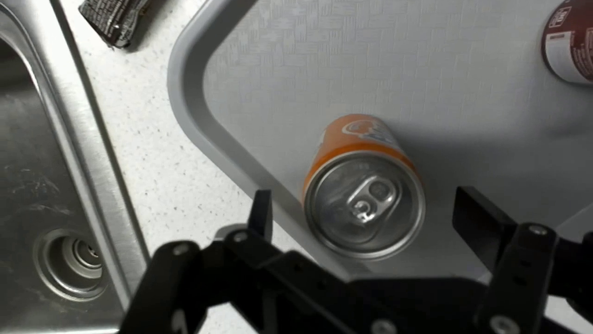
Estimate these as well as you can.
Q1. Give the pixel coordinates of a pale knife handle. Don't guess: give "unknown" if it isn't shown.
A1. unknown

Q2. i need the depth for the spot at pixel (164, 99)
(in m) Tell me briefly.
A2. 0.259 m or so.

Q3. Report the point-to-point distance between the spot at pixel (264, 209) and the spot at pixel (327, 188). (in m) Tell me briefly.
A3. I'd say 0.029 m.

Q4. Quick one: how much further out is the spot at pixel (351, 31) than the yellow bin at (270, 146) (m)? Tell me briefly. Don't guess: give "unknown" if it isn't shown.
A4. unknown

Q5. Identify whichever of the red can at (571, 44) and the spot at pixel (204, 191) lies farther from the camera. Tell me briefly. Don't guess: give "unknown" if it isn't shown.
A5. The spot at pixel (204, 191).

